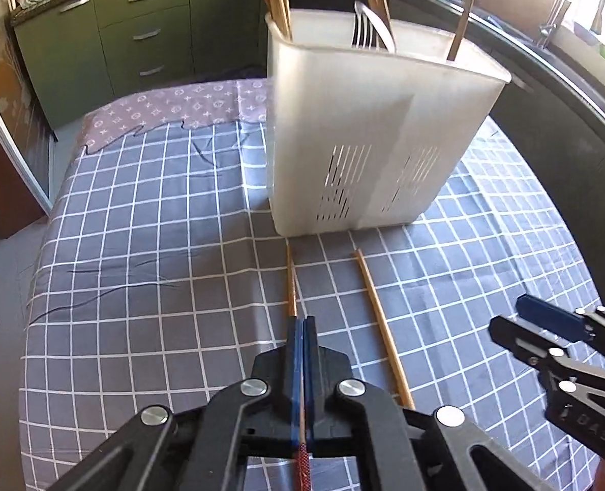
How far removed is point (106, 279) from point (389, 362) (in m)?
0.224

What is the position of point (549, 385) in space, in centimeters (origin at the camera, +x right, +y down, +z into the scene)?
(12.0, 6.7, 10.4)

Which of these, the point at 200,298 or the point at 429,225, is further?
the point at 429,225

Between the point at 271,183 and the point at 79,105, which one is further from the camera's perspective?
the point at 79,105

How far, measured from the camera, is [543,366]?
0.116 metres

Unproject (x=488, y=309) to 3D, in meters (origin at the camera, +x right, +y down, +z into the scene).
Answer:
(0.163, 0.056, 0.234)

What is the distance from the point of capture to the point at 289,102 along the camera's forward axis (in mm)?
142

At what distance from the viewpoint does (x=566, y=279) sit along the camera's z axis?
26.4cm

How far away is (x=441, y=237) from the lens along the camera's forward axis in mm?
269

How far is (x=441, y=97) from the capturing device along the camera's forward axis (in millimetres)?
147

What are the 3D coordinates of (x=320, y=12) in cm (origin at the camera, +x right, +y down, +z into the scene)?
(1.1, -13.8, 14.8)

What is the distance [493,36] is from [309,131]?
81.5 cm

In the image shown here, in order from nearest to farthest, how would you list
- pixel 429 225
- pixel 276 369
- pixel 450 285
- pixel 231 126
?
pixel 276 369 → pixel 450 285 → pixel 429 225 → pixel 231 126

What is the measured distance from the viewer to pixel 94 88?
3.962 ft

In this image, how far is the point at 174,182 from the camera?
27.0 cm

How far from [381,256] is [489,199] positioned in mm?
171

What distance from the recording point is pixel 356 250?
9.83 inches

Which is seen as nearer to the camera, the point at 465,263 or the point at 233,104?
the point at 465,263

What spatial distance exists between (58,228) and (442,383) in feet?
1.163

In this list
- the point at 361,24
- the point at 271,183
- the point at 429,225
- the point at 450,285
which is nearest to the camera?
the point at 361,24

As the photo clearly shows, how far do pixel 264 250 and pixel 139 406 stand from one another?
0.150 metres

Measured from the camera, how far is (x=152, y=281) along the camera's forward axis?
0.217m

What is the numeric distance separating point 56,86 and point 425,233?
1728 millimetres
